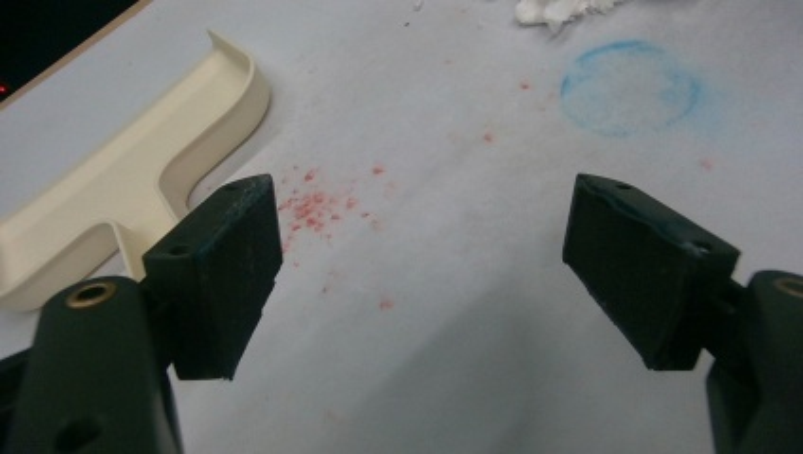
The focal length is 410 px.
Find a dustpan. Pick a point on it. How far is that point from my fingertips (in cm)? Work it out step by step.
Where the fingertips would meet: pixel (419, 209), depth ≈ 10.8 cm
Dustpan: pixel (124, 180), depth ≈ 22.5 cm
Forward = object depth - fingertip depth = 22.5 - 10.8 = 11.7 cm
Right of the fingertips ≈ -15.8 cm
Down from the fingertips ≈ -2.1 cm
Total distance = √(forward² + right² + down²) = √(11.7² + (-15.8)² + (-2.1)²) = 19.8 cm
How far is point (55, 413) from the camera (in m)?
0.049
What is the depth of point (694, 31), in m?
0.155
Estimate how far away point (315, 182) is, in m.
0.177
